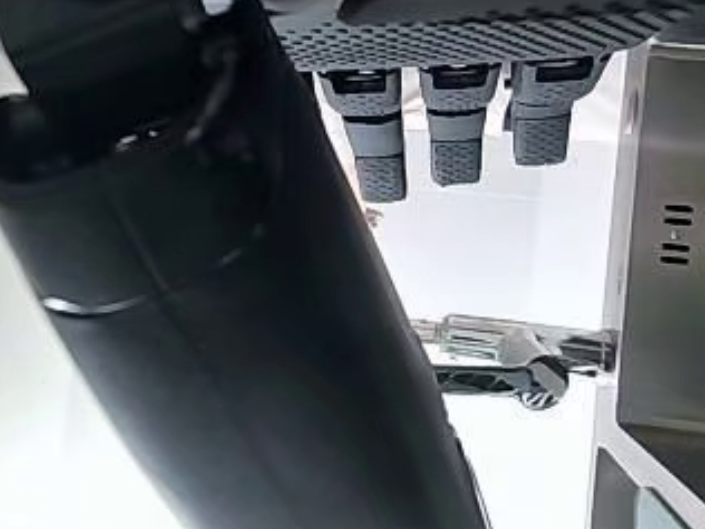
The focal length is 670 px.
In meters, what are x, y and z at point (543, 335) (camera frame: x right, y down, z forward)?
(0.146, 0.055, 0.513)

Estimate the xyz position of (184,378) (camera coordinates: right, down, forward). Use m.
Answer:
(-0.016, 0.011, 0.064)

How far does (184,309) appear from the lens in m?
0.06

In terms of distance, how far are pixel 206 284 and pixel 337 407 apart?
2.0 centimetres

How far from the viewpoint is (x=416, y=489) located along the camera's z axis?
79 mm

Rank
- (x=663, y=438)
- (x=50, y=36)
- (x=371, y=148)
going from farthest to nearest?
1. (x=663, y=438)
2. (x=371, y=148)
3. (x=50, y=36)

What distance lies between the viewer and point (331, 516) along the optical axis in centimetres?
7.7

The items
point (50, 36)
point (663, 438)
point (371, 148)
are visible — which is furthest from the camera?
point (663, 438)

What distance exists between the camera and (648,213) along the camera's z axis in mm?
471

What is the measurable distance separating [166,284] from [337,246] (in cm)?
1.6

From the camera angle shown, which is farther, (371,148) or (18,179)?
(371,148)

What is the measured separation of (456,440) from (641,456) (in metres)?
0.37

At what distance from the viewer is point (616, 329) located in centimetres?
48.2

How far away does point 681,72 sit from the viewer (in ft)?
1.53

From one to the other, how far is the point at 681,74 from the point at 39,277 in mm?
501

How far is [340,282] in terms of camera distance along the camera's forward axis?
2.58 inches

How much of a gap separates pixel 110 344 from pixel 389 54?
5.0cm

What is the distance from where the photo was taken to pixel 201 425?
2.67 inches

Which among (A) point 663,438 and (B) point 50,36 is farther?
(A) point 663,438

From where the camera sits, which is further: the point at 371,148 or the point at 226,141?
the point at 371,148

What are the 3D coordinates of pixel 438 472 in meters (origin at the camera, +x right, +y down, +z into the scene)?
(0.010, 0.024, 0.080)

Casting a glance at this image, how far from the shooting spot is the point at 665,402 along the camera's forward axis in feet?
1.51

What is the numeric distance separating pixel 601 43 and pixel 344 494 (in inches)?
2.39
